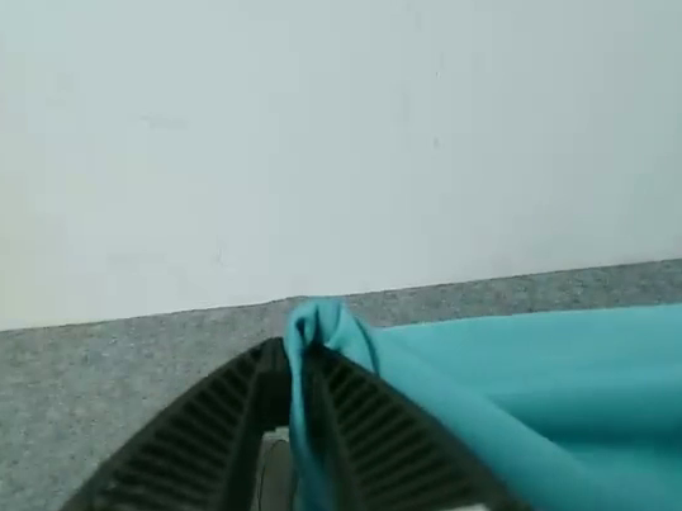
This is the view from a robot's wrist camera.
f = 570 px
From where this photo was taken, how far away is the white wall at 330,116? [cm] 43.7
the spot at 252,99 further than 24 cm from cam Yep
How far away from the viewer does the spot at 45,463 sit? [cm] 41.0
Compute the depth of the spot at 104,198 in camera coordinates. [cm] 47.6
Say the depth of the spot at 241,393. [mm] 110
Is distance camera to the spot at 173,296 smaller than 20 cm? Nope
